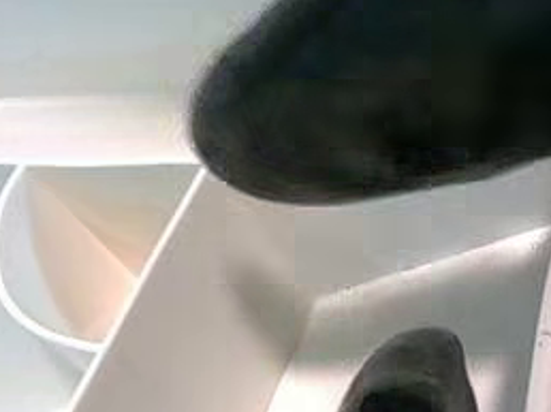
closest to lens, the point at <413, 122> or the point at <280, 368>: point at <413, 122>
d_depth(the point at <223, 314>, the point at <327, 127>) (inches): 2.2
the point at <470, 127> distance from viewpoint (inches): 2.9
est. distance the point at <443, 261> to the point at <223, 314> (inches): 1.4
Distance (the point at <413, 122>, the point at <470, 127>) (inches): 0.2
